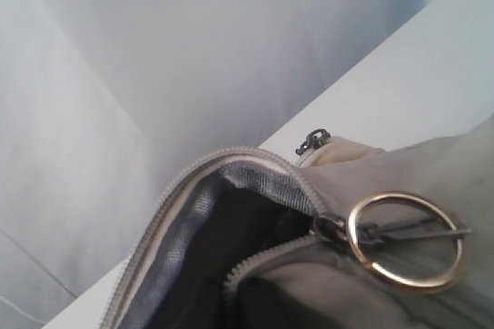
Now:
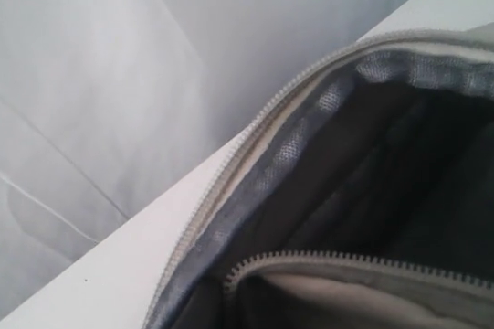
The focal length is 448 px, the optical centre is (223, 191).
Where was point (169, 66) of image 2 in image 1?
[112, 146]
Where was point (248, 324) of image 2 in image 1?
on the gripper
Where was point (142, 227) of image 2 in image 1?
[88, 304]
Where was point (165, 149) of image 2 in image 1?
[111, 224]
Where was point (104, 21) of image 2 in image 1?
[48, 109]
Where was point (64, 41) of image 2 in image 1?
[8, 128]
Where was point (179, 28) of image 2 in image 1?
[121, 113]
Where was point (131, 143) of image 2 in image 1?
[76, 221]
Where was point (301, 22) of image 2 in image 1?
[236, 103]
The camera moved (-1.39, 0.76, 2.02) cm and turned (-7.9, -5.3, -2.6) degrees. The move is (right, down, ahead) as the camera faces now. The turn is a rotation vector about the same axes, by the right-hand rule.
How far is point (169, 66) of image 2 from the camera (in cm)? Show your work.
Match in image 1: (112, 146)
Lens distortion: small
Without the rotation = (112, 146) rotated by (7.9, 5.3, 2.6) degrees = (157, 80)
Parallax in y = 80 - 66 = 14 px
Pixels from centre = 80 - 191 = -111 px
Depth = (focal length * move down - pixels from centre * move ahead) / parallax = (448 * 0.76 - (-111) * 2.02) / 14 = (340.48 - (-224.22)) / 14 = 564.7 / 14 = 40.3 cm
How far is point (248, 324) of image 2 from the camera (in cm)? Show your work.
Match in image 1: it moves with the camera, so can't triangulate
Depth by eye ≈ 9.1 cm
